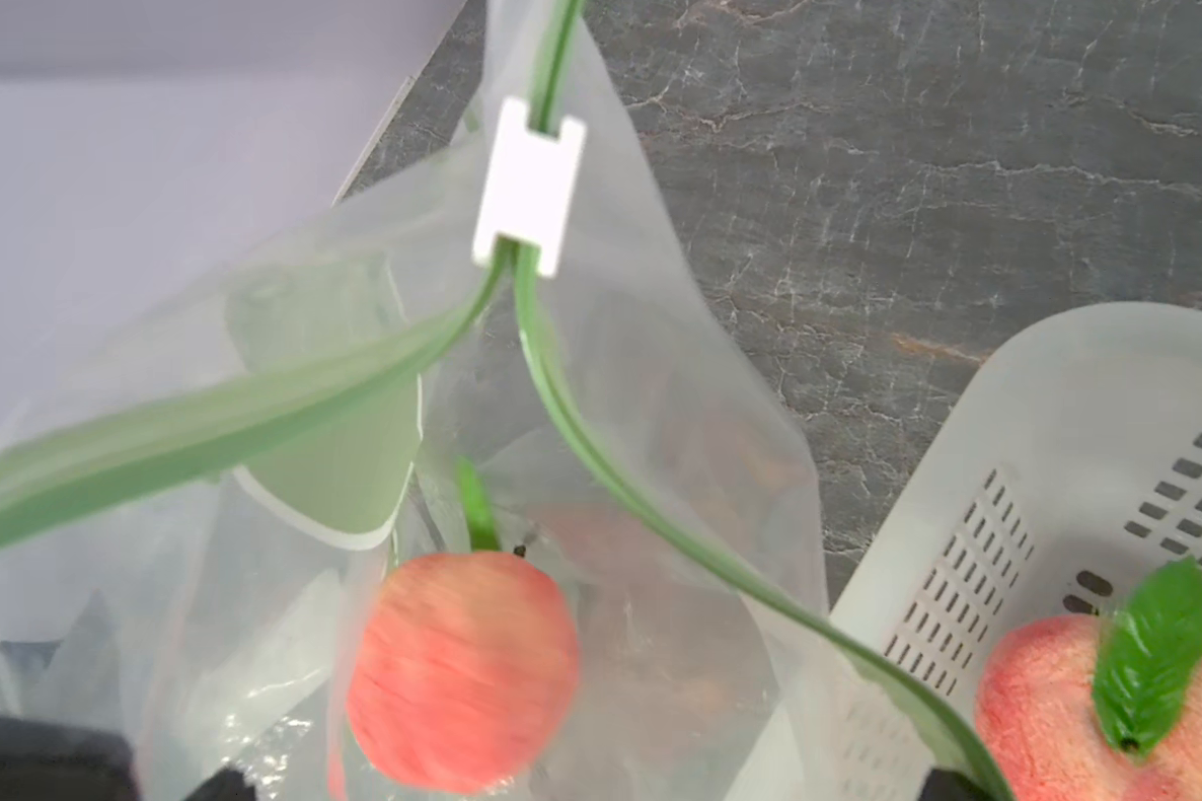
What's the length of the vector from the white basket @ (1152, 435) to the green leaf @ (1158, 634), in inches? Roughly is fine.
2 inches
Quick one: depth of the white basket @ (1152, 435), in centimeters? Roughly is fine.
19 centimeters
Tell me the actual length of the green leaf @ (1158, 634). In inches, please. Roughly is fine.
2 inches
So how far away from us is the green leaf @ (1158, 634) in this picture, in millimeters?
178 millimeters
